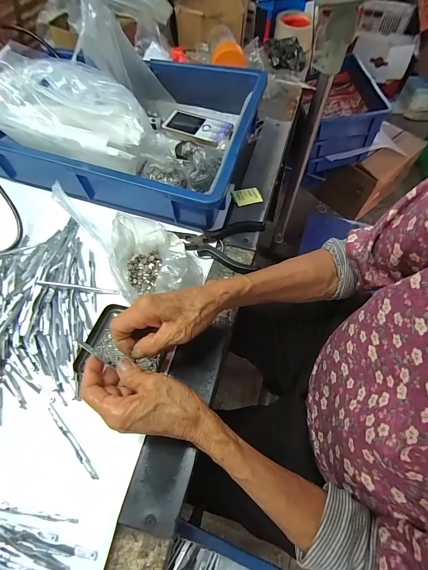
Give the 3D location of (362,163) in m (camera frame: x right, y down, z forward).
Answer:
(0.659, -0.509, 1.283)

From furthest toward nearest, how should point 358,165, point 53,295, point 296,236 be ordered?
point 296,236 → point 358,165 → point 53,295

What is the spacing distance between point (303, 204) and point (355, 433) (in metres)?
1.447

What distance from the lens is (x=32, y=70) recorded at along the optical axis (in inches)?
16.25

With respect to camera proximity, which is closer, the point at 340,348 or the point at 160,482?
the point at 160,482

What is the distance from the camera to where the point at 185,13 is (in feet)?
2.566

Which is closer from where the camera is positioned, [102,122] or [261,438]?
[261,438]

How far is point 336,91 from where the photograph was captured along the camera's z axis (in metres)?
1.322

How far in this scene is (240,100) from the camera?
21.64 inches

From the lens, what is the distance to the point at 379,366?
245 millimetres

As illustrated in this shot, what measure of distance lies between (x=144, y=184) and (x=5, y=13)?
129.6 cm

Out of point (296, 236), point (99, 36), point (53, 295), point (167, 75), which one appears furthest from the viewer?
point (296, 236)

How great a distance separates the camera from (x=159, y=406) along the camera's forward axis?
0.213 m

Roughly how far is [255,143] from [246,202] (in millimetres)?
160

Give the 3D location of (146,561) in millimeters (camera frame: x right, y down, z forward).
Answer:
(-60, 250, 210)

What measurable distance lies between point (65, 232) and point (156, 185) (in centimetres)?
16.9

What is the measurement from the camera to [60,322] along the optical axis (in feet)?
1.138

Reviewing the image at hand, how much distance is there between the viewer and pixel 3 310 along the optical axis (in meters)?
0.344

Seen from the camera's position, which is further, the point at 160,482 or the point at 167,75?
the point at 167,75

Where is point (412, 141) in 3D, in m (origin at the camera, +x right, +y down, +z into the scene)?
(0.986, -0.680, 1.455)

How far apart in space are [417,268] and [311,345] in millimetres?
205

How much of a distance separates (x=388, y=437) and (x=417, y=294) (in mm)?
117

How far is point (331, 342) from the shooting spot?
1.069 ft
